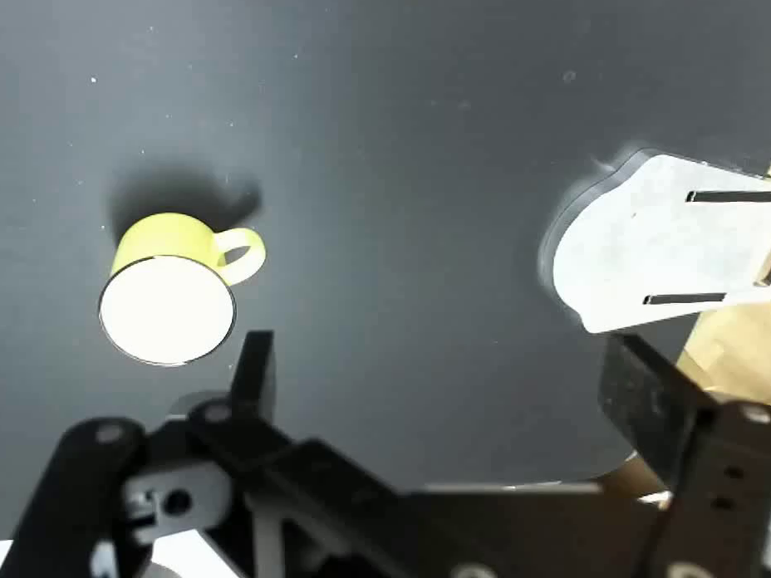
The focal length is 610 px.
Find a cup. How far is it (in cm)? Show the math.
Location: (168, 305)
Edges: (152, 364), (202, 223)
Apparent span = √((202 - 152)² + (364 - 223)²) = 150 px
Actual span ≈ 11.5 cm
Depth = focal length × actual span / apparent span = 610 × 11.5 / 150 = 46.8 cm
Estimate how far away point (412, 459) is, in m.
0.709
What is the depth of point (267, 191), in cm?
49.9
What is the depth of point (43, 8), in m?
0.402
